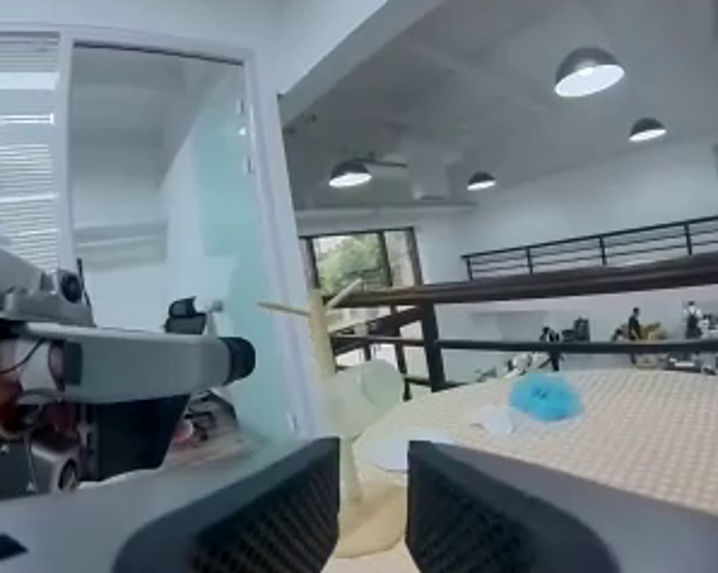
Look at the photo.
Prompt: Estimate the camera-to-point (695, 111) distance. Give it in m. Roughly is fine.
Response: 3.9 m

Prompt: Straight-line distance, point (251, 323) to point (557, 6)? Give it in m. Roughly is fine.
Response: 4.3 m

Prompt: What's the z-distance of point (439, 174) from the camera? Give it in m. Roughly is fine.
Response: 5.1 m

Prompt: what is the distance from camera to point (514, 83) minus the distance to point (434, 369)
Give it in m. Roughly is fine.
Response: 3.1 m

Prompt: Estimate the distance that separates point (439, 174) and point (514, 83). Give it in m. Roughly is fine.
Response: 1.8 m

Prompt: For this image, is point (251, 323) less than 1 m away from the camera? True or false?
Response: False

